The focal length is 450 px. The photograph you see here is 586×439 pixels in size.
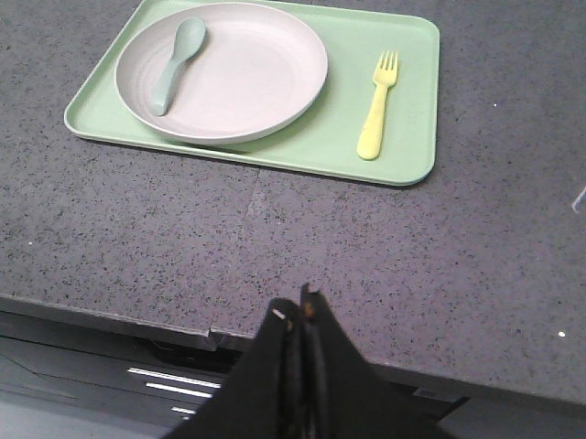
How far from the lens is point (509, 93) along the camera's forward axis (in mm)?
493

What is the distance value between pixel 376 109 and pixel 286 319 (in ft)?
1.335

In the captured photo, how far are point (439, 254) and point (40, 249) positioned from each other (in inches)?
13.43

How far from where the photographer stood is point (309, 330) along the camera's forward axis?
0.308 feet

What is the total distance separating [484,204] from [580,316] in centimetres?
11.6

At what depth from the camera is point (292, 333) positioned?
0.094m

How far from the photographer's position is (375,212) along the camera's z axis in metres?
0.407

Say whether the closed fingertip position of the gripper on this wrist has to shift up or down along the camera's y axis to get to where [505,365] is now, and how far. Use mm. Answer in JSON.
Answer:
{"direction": "down", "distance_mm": 81}

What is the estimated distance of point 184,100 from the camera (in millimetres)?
490

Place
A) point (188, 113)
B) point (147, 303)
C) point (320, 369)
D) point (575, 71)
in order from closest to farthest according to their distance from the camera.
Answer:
point (320, 369)
point (147, 303)
point (188, 113)
point (575, 71)

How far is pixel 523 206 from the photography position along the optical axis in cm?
40.8

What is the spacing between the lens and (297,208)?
1.350 feet

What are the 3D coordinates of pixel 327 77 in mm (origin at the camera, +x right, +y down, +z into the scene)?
(42, -149, 512)

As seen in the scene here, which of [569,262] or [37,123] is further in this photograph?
[37,123]

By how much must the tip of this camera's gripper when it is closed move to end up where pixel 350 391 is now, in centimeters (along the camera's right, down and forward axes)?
(0.7, -0.3, -4.5)

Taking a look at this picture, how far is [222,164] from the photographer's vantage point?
444 millimetres

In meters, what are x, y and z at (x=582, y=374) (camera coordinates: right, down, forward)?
(0.209, 0.118, 0.324)

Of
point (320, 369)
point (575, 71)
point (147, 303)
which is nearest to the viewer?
point (320, 369)

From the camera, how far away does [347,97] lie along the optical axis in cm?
49.2

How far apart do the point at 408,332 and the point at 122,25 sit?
50.6 cm

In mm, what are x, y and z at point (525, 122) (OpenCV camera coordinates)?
(241, -89, 468)

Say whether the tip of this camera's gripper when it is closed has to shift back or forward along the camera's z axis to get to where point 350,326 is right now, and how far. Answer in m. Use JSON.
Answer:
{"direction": "forward", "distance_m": 0.232}

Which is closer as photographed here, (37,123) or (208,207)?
(208,207)

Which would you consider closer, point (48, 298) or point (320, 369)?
point (320, 369)

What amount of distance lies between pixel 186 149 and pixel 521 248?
0.315 m

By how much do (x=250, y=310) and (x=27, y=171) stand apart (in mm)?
268

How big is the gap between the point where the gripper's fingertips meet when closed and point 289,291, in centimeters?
25.2
